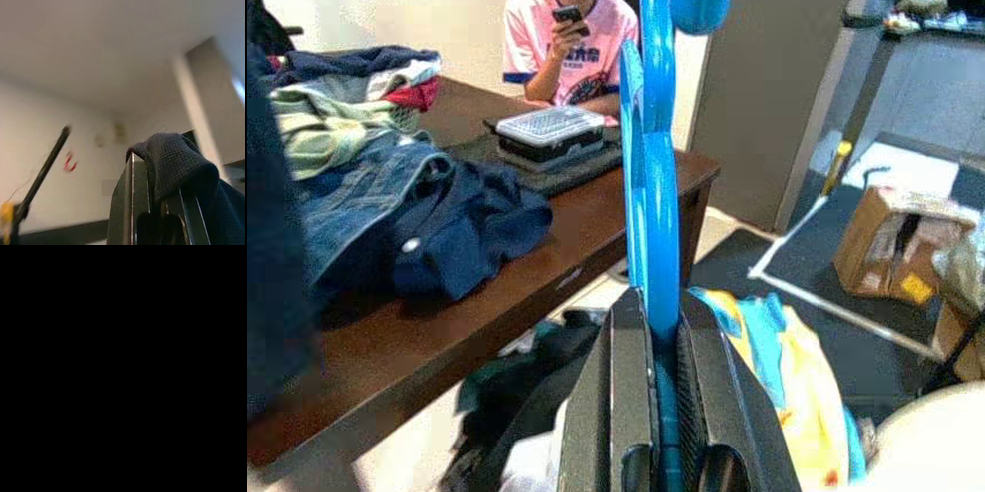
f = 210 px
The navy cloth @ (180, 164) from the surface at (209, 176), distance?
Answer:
~1.1 centimetres
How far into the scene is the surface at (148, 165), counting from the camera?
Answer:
~8.3 centimetres
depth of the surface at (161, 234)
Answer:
~6.4 centimetres
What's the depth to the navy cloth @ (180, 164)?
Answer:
~7.2 centimetres
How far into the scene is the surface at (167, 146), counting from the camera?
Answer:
~8.0 centimetres
